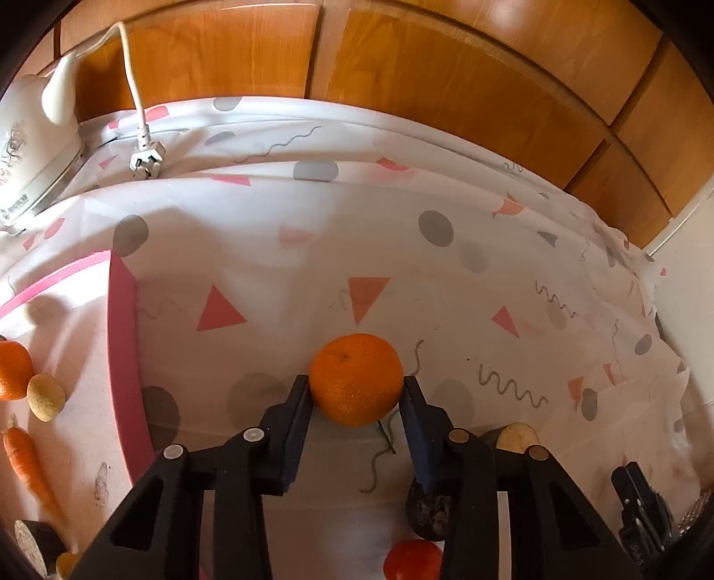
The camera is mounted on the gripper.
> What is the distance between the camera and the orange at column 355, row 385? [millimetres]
103 millimetres
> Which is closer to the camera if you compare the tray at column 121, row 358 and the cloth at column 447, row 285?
The tray
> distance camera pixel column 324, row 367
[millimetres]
109 millimetres
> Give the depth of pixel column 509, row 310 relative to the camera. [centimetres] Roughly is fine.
18 centimetres
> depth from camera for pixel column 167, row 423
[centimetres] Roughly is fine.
10 centimetres
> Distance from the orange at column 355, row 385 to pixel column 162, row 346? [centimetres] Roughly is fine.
10 centimetres
